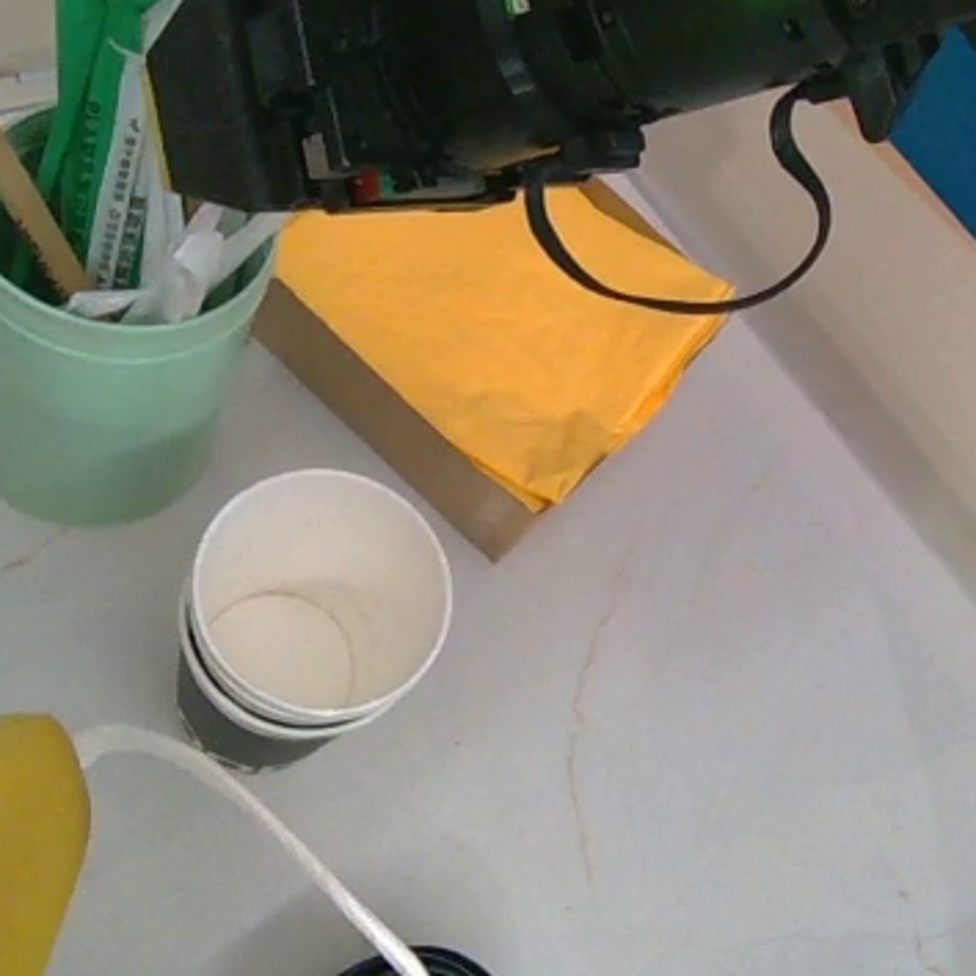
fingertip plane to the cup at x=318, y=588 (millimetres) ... 287
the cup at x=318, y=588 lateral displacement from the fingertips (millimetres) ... left: 120
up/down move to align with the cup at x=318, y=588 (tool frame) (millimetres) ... down: 200
